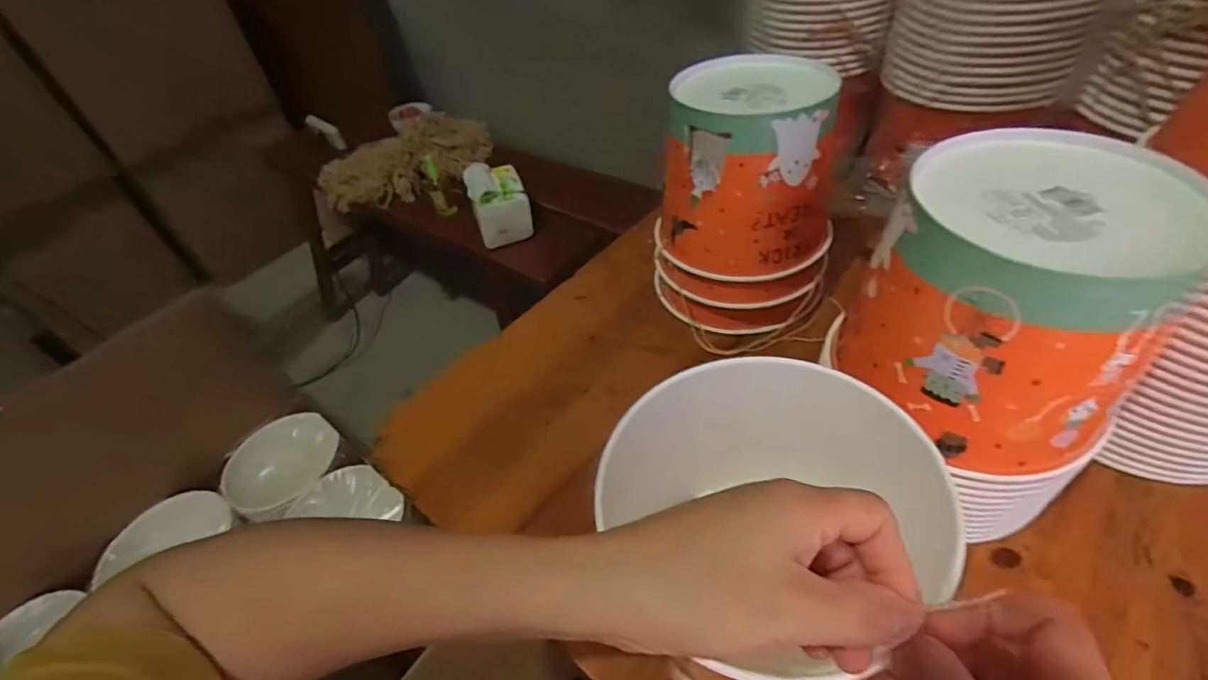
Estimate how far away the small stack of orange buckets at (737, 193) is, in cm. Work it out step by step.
Endpoints: (754, 53), (736, 335)
Physical span ~ 24.8 cm
Span in the image = sqrt((754 - 736)**2 + (335 - 53)**2) = 283 px
Focal length ~ 540 px
Distance = focal length * physical span / span in the image = 540 * 24.8 / 283 = 47.3 cm
